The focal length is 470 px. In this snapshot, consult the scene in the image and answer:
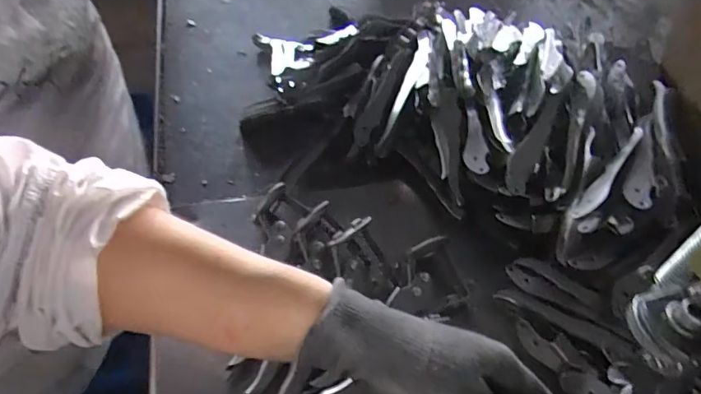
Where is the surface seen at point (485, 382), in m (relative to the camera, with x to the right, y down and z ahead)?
(0.069, 0.094, 0.237)

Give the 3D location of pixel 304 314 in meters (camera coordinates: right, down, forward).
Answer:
(-0.025, 0.063, 0.248)

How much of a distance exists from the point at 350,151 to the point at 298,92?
102 mm

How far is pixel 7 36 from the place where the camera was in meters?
0.61

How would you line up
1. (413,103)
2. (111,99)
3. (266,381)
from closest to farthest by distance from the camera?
(266,381), (413,103), (111,99)

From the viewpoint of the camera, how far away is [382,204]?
1.585 ft

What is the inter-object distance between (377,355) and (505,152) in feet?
0.96

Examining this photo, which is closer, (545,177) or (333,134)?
(545,177)

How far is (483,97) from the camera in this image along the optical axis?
493mm

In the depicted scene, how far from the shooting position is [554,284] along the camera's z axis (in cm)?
39.7

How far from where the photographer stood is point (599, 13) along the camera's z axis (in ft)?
2.48

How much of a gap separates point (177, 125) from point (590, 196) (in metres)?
0.45

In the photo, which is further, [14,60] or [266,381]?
[14,60]

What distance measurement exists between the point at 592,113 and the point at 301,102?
0.31 metres

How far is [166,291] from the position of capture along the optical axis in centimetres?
25.2

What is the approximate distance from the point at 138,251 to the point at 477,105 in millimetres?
377

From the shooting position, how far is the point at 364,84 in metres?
0.55

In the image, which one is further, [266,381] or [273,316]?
[266,381]

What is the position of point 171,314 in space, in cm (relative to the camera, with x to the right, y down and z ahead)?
(-9.9, 6.5, 25.8)

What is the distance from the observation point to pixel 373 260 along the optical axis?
1.384 feet

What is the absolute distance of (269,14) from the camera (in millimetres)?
729

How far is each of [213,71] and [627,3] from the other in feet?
2.26

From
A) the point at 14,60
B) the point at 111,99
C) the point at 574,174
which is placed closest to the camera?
the point at 574,174
